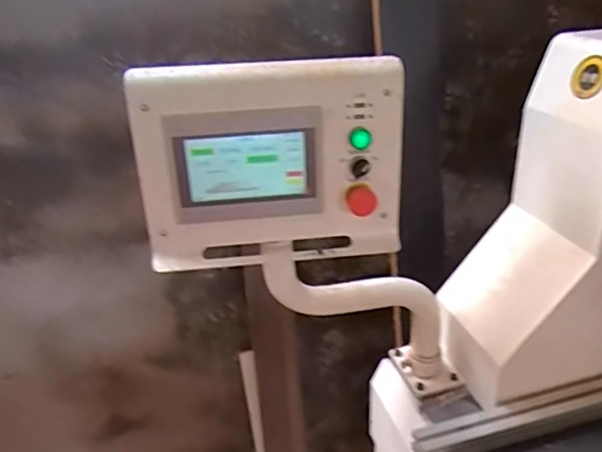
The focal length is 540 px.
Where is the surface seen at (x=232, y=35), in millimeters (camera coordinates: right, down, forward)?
(-137, -379, 1083)

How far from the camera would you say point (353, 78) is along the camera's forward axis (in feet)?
2.300

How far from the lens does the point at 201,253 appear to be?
0.775 m

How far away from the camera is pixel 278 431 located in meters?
1.485

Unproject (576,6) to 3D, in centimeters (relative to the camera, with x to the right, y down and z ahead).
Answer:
(65.8, -52.4, 129.7)

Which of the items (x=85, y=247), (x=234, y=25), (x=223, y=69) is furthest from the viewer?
(x=85, y=247)

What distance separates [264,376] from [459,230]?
0.668 metres

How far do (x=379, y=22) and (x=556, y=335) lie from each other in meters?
0.641

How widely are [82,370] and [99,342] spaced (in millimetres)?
94

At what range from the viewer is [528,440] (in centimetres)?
84.0

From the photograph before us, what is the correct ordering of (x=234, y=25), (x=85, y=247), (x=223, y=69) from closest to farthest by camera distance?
(x=223, y=69), (x=234, y=25), (x=85, y=247)

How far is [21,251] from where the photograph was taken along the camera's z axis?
1187 mm

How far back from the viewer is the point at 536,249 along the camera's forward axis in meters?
0.865

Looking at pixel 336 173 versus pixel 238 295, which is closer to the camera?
pixel 336 173

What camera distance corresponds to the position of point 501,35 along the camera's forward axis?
128.6 cm

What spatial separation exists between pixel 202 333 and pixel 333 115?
89.5 cm

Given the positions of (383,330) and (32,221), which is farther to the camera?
(383,330)

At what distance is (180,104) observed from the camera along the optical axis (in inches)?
27.32

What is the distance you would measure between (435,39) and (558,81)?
0.338m

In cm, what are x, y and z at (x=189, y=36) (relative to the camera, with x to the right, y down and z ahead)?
(-21.8, -36.9, 105.7)

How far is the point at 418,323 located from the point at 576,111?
424mm

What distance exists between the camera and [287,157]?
727 millimetres

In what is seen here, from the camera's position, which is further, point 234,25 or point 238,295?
point 238,295
